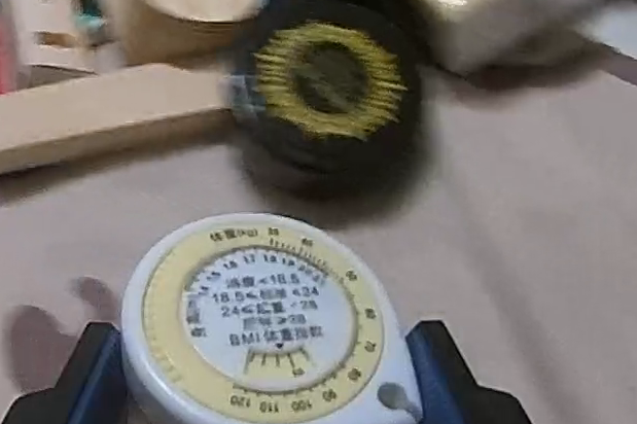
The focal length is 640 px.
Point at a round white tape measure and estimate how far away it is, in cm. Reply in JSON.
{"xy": [267, 346], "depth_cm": 10.5}
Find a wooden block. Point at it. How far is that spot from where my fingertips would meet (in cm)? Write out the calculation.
Where the fingertips would meet: pixel (257, 343), depth ~ 13.1 cm
Wooden block: pixel (102, 114), depth ~ 15.6 cm
Forward = object depth - fingertip depth = 15.6 - 13.1 = 2.5 cm
Right of the fingertips ~ -3.9 cm
Down from the fingertips ~ -5.1 cm
Straight-line distance = sqrt(forward**2 + right**2 + down**2) = sqrt(2.5**2 + (-3.9)**2 + (-5.1)**2) = 6.9 cm
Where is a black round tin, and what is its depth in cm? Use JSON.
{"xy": [328, 89], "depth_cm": 14.2}
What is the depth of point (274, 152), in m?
0.137
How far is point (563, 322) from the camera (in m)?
0.123
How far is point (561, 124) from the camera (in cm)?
15.2
